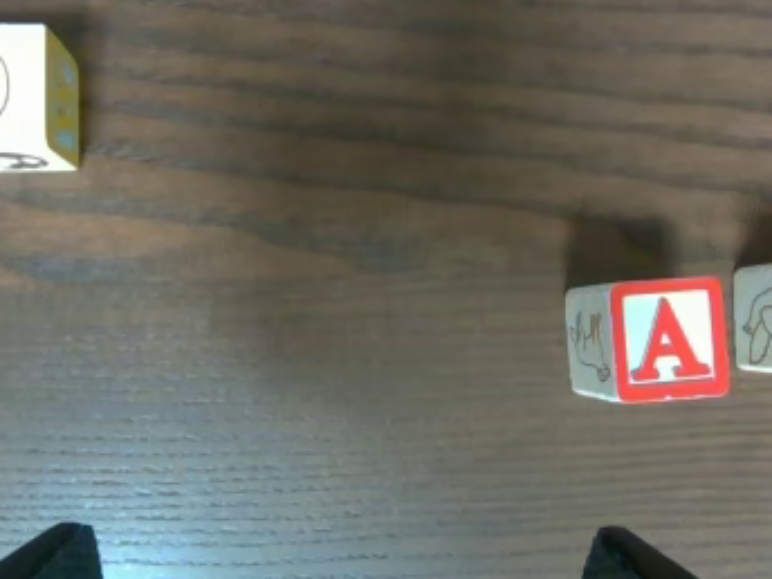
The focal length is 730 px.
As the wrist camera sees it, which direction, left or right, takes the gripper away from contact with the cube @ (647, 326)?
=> left
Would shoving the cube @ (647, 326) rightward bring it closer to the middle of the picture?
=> no
